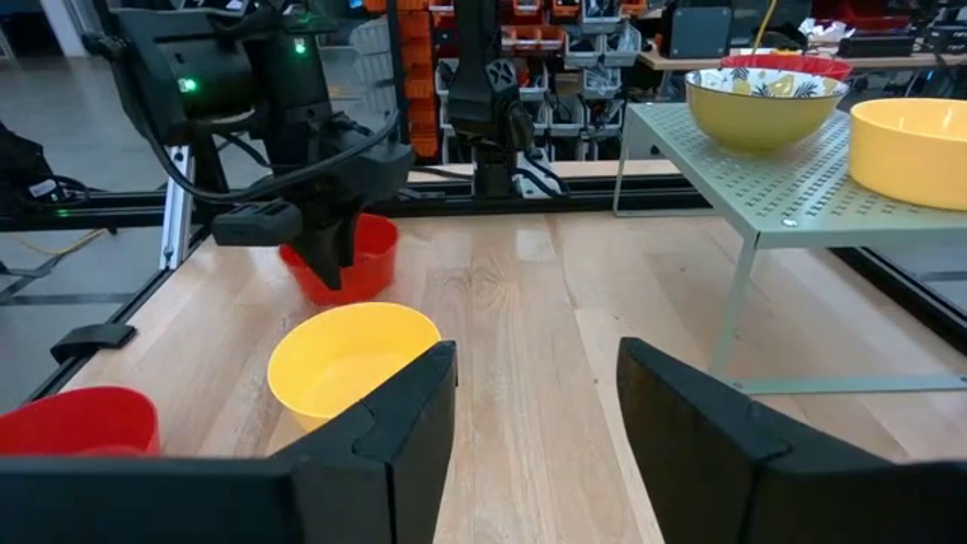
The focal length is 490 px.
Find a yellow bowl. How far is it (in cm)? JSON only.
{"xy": [343, 352], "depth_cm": 39.3}
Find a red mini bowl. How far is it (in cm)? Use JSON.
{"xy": [95, 422], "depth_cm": 32.1}
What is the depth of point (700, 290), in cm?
47.6
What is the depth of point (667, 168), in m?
0.711
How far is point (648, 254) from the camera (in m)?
0.537
